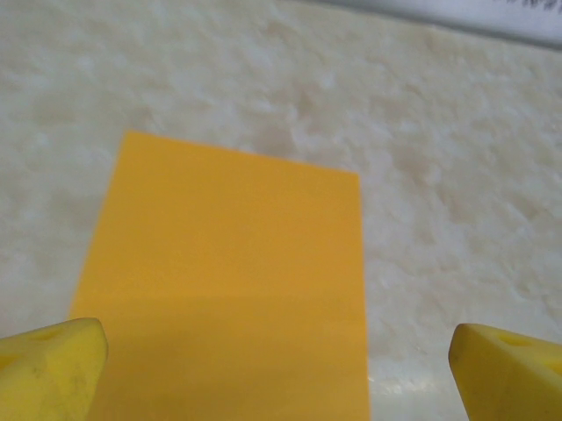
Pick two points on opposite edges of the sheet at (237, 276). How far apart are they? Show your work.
True size ≈ 19.7 cm
Endpoints: (81, 276), (363, 276)
Apparent size = 363 - 81 = 282 px
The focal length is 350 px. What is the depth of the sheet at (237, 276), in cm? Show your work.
Depth = focal length × true size / apparent size = 350 × 19.7 / 282 = 24.5 cm
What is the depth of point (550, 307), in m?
0.294
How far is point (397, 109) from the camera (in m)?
0.350
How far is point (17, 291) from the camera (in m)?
0.206
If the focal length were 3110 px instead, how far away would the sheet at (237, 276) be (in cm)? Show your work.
Depth = focal length × true size / apparent size = 3110 × 19.7 / 282 = 217.3 cm
